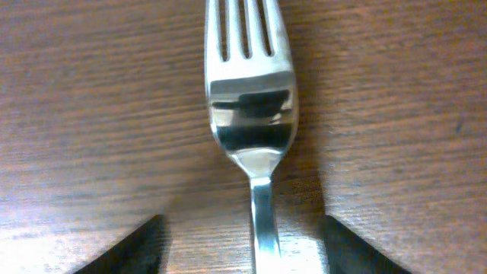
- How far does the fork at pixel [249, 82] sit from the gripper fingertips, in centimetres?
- 5.5 centimetres.
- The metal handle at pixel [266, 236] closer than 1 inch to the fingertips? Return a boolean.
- True
